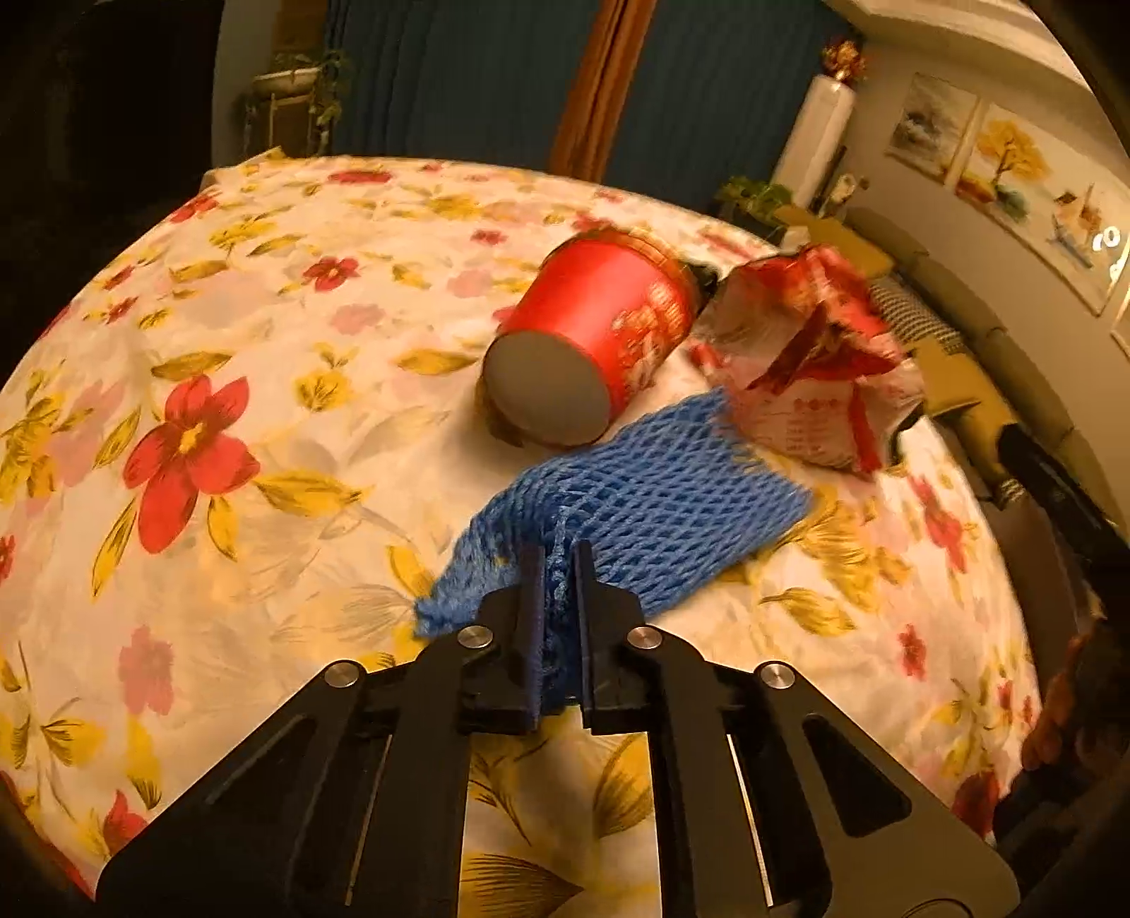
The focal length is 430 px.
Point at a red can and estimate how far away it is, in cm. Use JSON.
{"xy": [601, 340], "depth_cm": 13.9}
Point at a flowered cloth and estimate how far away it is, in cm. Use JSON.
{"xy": [212, 340], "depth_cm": 16.0}
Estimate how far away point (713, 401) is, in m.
0.18
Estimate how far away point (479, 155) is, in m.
2.32
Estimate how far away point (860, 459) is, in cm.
21.2
